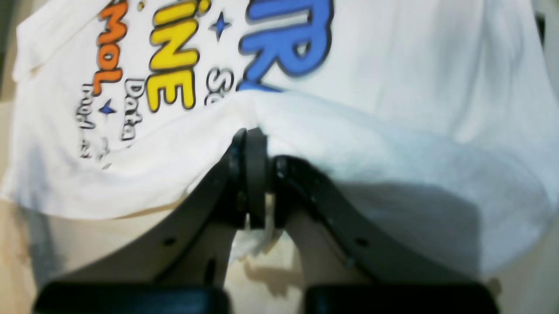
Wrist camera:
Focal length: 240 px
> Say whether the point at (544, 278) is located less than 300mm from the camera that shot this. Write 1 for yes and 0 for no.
1
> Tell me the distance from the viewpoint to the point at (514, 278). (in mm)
About 135mm
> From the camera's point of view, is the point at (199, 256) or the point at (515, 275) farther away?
The point at (515, 275)
